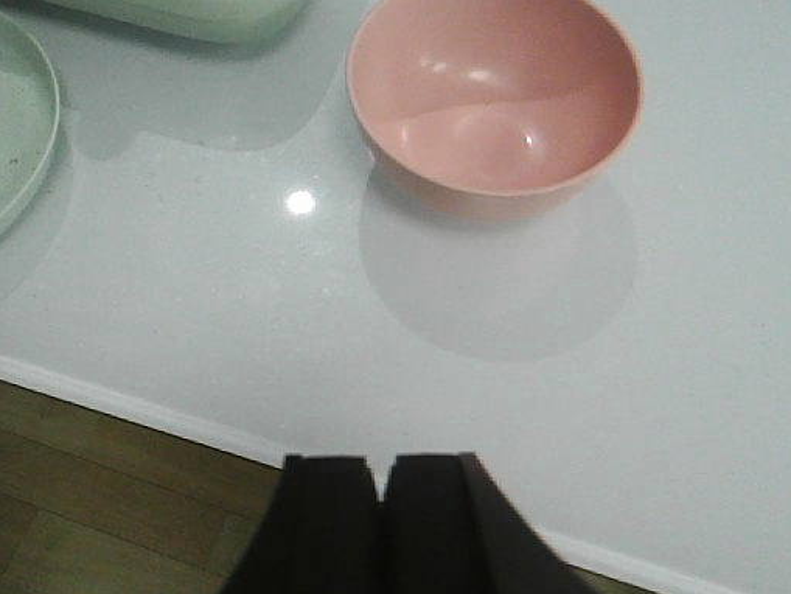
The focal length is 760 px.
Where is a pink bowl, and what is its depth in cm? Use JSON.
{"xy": [493, 80], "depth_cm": 39.2}
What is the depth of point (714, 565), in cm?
31.3
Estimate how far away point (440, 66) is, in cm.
38.5
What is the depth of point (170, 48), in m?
0.430
